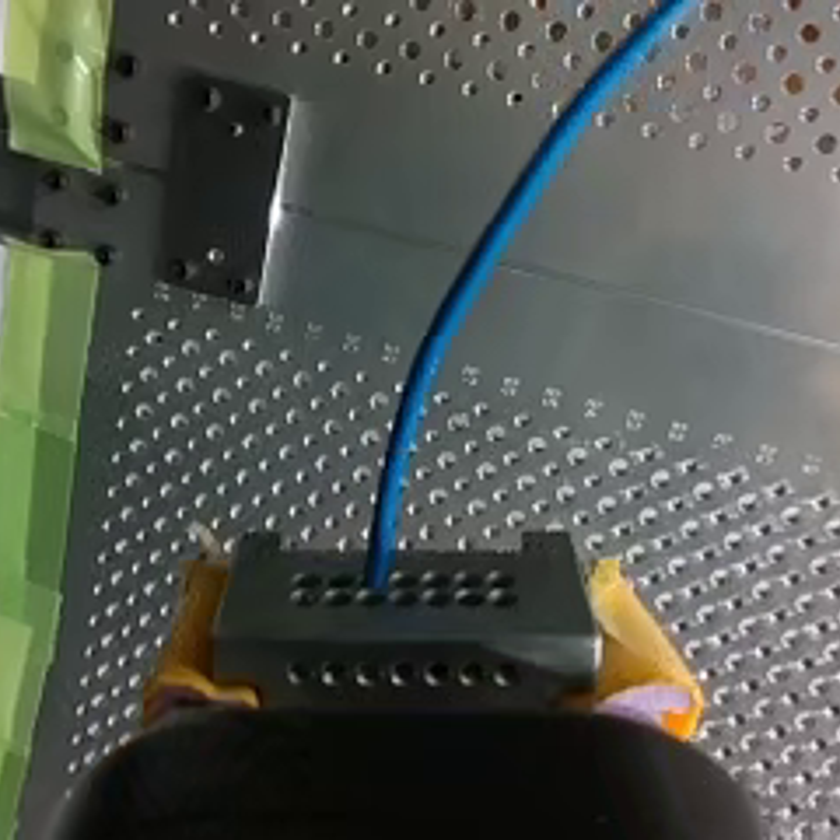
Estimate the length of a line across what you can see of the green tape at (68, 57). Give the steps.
True span ≈ 4.7 cm
Edges: (6, 79), (104, 86)
Span in pixels = √((104 - 6)² + (86 - 79)²) = 98 px
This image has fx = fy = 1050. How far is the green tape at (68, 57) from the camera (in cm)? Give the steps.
Depth = focal length · true span / span in pixels = 1050 · 4.7 / 98 = 50.4 cm
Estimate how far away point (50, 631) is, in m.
0.603
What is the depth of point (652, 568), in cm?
51.1
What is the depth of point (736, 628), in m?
0.510
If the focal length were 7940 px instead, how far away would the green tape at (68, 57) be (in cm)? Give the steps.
Depth = focal length · true span / span in pixels = 7940 · 4.7 / 98 = 380.8 cm
